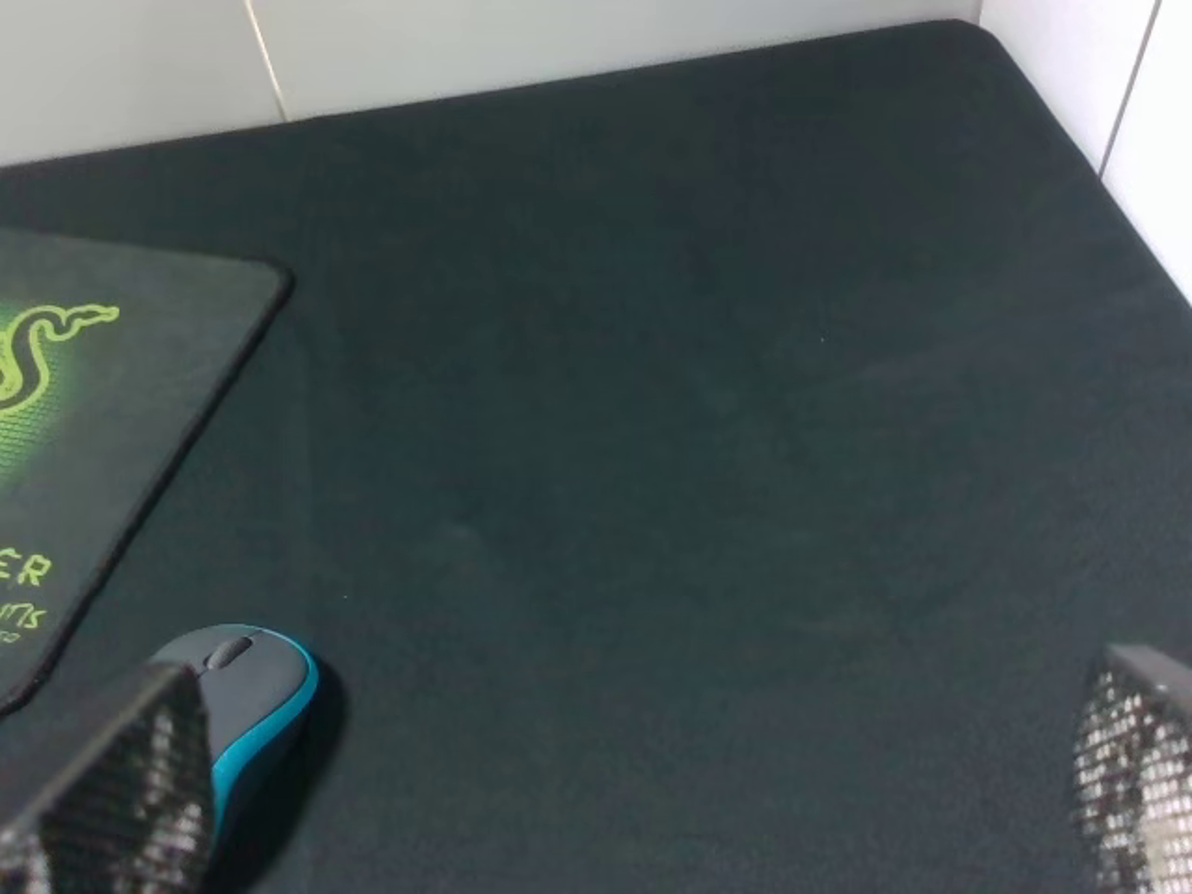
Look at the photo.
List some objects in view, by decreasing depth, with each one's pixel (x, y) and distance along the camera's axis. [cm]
1. black green mouse pad: [112, 358], 52.3 cm
2. blue gray computer mouse: [257, 686], 37.7 cm

